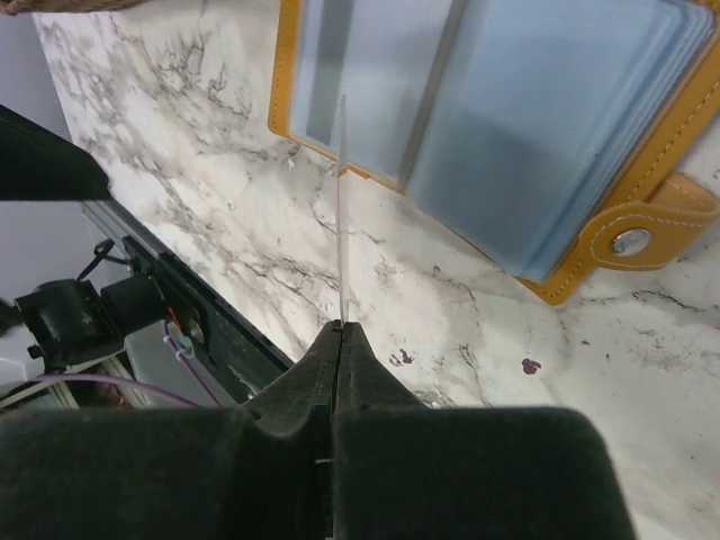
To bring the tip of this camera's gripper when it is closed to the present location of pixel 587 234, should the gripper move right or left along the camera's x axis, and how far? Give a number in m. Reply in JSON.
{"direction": "right", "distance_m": 0.064}

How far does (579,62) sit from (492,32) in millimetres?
30

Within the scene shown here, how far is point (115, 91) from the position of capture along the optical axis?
41.7 centimetres

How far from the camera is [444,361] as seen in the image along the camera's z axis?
23.4cm

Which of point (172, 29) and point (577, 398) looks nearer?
point (577, 398)

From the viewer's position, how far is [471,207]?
0.17 metres

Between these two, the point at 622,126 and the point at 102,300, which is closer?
the point at 622,126

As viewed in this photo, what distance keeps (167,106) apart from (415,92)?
0.853 feet

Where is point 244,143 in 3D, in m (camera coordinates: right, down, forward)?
(-0.078, -0.085, 0.289)

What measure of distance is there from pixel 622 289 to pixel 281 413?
0.430 ft

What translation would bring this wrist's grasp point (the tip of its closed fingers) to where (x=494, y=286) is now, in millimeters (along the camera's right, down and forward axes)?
(63, -14, 42)

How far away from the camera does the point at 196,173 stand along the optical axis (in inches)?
14.12

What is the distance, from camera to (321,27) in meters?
0.17

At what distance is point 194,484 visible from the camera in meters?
0.03

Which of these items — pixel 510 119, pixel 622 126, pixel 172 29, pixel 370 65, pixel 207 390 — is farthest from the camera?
pixel 207 390

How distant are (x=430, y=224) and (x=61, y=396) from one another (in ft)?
9.32

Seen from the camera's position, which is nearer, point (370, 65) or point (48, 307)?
point (370, 65)

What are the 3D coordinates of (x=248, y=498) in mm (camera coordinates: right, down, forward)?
(-11, 22, 42)

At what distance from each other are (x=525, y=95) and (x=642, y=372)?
108 millimetres

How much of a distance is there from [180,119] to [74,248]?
0.51m

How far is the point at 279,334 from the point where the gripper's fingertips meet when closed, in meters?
0.23

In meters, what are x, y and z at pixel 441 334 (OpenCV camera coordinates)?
(0.040, 0.032, 0.227)

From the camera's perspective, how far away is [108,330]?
0.48m

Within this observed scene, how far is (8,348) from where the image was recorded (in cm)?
40.7

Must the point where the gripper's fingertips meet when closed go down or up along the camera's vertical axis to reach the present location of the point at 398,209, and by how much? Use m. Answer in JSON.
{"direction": "up", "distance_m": 0.050}

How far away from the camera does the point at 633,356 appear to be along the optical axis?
0.16m

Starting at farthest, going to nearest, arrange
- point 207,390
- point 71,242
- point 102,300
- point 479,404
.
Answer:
point 71,242
point 207,390
point 102,300
point 479,404
